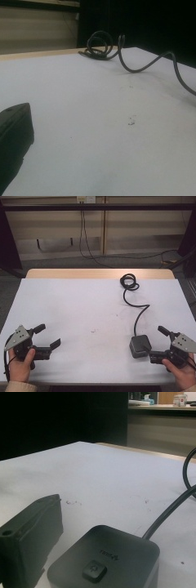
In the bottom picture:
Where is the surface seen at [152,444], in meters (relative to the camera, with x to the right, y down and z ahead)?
(0.530, -0.437, 1.648)

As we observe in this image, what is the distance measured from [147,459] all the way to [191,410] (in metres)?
1.136

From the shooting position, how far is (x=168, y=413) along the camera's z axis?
1.430 metres

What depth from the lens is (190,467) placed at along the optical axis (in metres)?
0.387

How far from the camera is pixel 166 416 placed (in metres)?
1.454

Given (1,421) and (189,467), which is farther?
(1,421)

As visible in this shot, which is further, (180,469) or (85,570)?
(180,469)

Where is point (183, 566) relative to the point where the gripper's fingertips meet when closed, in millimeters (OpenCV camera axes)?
(60, 71, 59)

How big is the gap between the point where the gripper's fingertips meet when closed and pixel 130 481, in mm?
249

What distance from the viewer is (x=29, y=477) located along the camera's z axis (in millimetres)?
431

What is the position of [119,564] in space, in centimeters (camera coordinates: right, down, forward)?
(1.4, 4.8, 11.3)

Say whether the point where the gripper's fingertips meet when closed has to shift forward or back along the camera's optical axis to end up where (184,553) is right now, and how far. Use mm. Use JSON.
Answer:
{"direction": "forward", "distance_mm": 72}

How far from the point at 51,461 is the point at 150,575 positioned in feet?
1.515

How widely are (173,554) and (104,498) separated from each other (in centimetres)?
15.2

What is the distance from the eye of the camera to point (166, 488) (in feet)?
1.019

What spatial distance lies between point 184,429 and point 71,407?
978 millimetres

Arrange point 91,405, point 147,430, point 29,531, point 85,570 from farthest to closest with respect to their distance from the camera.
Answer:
point 147,430 → point 91,405 → point 85,570 → point 29,531

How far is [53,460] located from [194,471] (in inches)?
14.85

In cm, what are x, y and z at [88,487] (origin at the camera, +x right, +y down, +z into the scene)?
(-1.7, -0.6, 35.3)

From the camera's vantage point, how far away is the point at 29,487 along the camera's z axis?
377 millimetres

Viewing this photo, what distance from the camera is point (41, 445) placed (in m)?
0.844

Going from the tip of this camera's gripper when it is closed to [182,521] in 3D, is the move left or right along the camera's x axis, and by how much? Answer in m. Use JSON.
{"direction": "right", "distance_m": 0.088}

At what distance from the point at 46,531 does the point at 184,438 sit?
159.0 cm

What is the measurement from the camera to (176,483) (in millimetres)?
322

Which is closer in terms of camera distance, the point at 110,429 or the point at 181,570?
the point at 181,570

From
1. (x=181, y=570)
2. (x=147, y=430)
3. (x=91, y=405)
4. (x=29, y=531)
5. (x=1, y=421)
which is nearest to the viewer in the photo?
(x=29, y=531)

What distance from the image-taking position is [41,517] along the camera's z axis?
77 mm
